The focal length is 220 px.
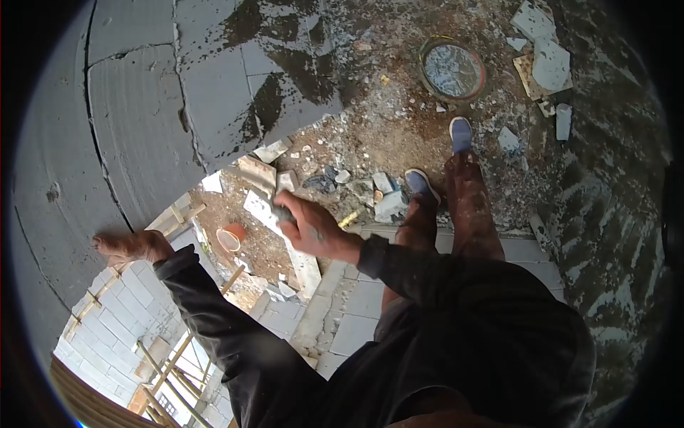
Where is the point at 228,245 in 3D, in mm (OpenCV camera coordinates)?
(-1038, 259, 1745)

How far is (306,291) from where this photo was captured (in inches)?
71.19

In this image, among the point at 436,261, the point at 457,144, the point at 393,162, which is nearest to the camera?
the point at 436,261

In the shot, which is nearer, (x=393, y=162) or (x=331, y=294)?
(x=331, y=294)

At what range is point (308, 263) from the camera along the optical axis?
5.637 ft

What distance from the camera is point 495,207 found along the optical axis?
1.063 meters

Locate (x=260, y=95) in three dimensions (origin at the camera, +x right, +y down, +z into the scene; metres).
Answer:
(-0.227, -0.324, 0.492)

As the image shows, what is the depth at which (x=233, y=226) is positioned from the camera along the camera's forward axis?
5.587ft

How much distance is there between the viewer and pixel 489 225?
515mm

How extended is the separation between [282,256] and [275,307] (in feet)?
2.612

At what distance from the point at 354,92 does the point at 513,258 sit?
124.3 cm

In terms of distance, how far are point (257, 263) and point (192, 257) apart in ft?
6.176

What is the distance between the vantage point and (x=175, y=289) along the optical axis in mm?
272

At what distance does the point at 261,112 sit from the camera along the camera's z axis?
506 mm

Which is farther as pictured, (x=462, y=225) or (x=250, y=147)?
(x=462, y=225)

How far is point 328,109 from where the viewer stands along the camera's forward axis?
0.881 metres

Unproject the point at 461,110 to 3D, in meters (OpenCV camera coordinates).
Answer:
(0.546, -0.495, 0.839)

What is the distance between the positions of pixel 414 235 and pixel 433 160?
0.496m

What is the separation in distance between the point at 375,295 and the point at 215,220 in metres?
1.754

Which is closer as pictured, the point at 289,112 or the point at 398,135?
the point at 289,112

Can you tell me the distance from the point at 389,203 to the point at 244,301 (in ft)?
8.724

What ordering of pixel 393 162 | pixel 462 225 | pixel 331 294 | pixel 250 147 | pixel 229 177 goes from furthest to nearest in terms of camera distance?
pixel 229 177, pixel 393 162, pixel 331 294, pixel 462 225, pixel 250 147

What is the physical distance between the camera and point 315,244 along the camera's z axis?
352 millimetres
